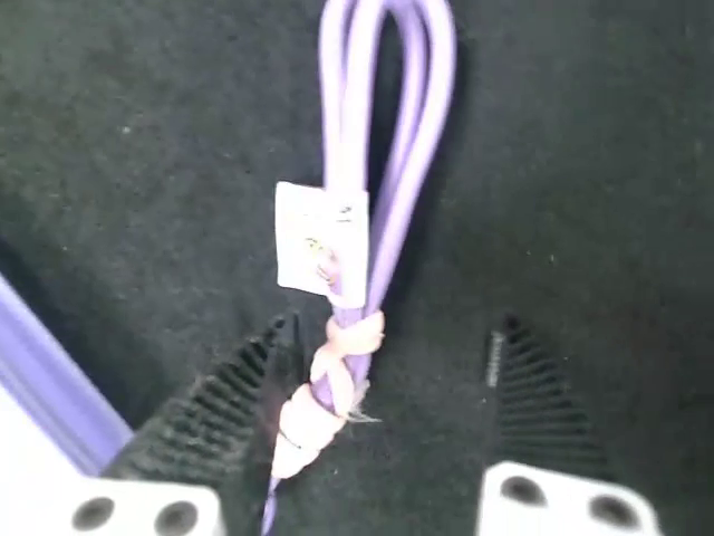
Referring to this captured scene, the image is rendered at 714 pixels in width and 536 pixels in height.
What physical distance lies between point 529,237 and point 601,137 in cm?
3.1

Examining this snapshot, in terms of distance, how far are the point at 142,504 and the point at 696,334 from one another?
0.141 metres

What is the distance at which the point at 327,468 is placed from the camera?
0.150 m

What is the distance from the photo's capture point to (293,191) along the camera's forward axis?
0.403 ft

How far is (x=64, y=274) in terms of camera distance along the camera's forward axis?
14.2 cm

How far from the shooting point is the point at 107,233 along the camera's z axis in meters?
0.139

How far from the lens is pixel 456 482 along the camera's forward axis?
5.86 inches

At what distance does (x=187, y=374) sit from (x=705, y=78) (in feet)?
0.521

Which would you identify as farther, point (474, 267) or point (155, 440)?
point (474, 267)

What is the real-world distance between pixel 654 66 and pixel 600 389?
0.283ft

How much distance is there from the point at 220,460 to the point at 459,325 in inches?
3.10

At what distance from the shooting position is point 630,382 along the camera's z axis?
0.464 ft

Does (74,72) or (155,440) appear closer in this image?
(155,440)

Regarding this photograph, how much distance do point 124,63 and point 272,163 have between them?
0.046m

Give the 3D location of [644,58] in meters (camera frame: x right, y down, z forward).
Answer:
(0.074, -0.052, 0.128)

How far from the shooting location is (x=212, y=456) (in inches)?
3.38

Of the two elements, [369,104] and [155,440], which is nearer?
[155,440]

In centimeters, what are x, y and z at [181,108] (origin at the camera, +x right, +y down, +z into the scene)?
(-4.5, -4.1, 13.4)

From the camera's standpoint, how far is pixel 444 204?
0.137 metres

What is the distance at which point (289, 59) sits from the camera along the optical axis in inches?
5.19

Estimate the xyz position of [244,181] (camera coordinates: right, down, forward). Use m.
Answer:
(-0.029, -0.022, 0.137)
